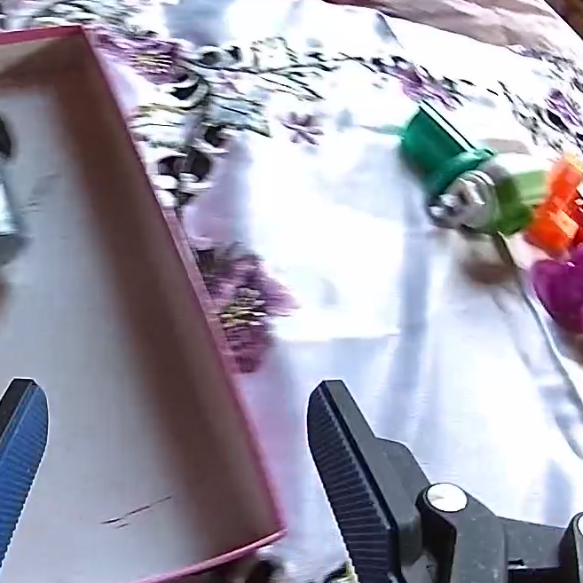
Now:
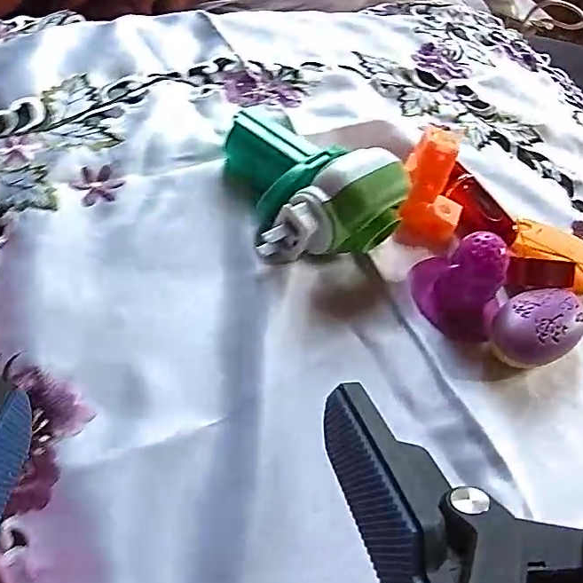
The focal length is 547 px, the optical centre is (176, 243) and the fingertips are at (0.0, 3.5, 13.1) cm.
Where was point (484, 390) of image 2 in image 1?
[580, 370]
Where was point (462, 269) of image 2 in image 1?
[576, 269]
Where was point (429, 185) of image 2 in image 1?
[558, 198]
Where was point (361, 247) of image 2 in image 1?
[502, 232]
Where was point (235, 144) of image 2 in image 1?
[414, 126]
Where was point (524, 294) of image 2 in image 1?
out of view
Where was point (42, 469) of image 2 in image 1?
[258, 337]
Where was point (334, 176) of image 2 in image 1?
[497, 168]
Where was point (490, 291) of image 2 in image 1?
out of view
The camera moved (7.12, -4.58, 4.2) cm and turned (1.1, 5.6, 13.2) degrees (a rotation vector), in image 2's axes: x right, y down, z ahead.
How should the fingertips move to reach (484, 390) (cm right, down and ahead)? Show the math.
Same point in image 1: (580, 370)
Lens distortion: too large to triangulate
Estimated depth: about 22.9 cm
Right of the camera: about 15.0 cm
Down from the camera: about 7.2 cm
Offset = (right, down, depth) - fingertips = (15.0, 7.2, 22.9) - (0.0, 3.5, 13.1) = (15.0, 3.7, 9.8) cm
Between the fingers? no
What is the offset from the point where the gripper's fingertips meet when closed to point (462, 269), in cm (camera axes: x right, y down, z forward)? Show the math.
Same point in image 1: (576, 269)
Lens distortion: too large to triangulate
Estimated depth: about 24.6 cm
Right of the camera: about 14.3 cm
Down from the camera: about 1.3 cm
Offset = (right, down, depth) - fingertips = (14.3, 1.3, 24.6) - (0.0, 3.5, 13.1) = (14.3, -2.2, 11.5) cm
Between the fingers? no
